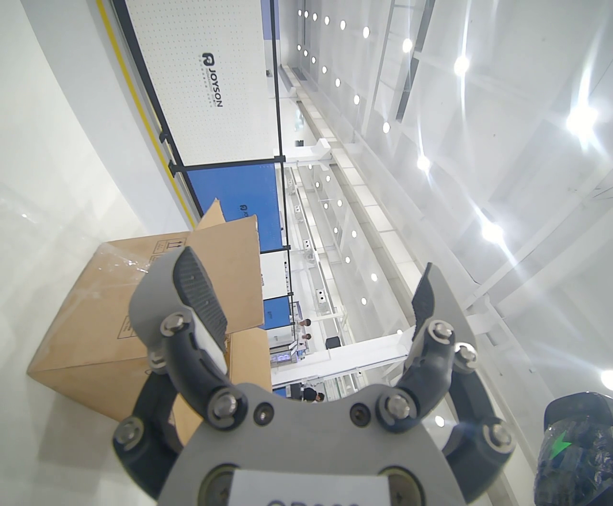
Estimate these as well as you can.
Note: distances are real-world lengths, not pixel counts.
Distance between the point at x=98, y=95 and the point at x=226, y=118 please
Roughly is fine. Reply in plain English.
The Euclidean distance from the point at x=98, y=95 to the point at x=226, y=118 measures 1.0 m.

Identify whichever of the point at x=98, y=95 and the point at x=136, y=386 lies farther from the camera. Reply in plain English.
Given the point at x=98, y=95 and the point at x=136, y=386, the farther one from the lens is the point at x=98, y=95.

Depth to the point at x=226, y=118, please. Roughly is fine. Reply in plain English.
The point at x=226, y=118 is at a depth of 2.1 m.

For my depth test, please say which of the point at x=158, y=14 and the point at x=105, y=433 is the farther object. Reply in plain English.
Of the two, the point at x=158, y=14 and the point at x=105, y=433, the farther is the point at x=158, y=14.

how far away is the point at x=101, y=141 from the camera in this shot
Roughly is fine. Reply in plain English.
The depth at the point at x=101, y=141 is 1.3 m.

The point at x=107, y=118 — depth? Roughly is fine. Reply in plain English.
The distance from the camera to the point at x=107, y=118 is 1.4 m.

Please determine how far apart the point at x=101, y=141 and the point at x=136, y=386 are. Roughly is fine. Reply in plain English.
The actual distance between the point at x=101, y=141 and the point at x=136, y=386 is close to 1.7 m.

